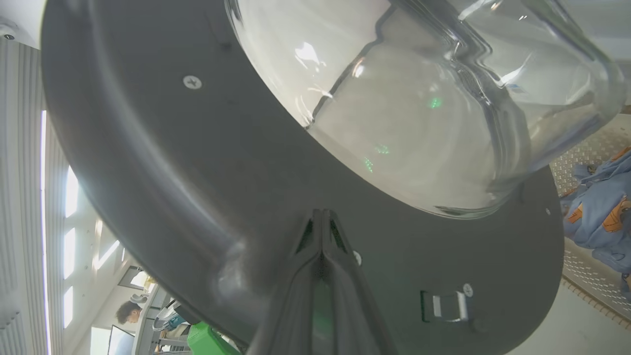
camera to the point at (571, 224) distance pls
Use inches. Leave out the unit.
14.8

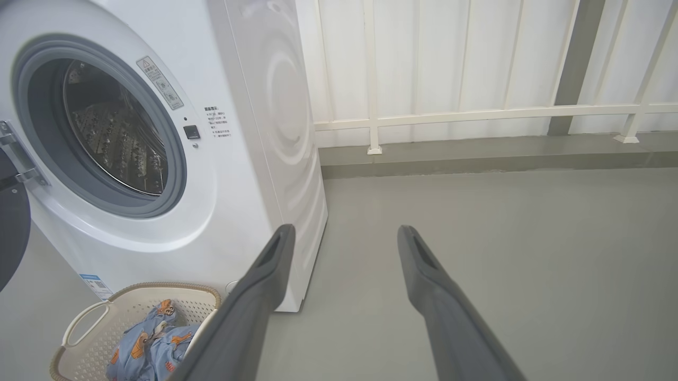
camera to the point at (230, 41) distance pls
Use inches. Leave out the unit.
13.9

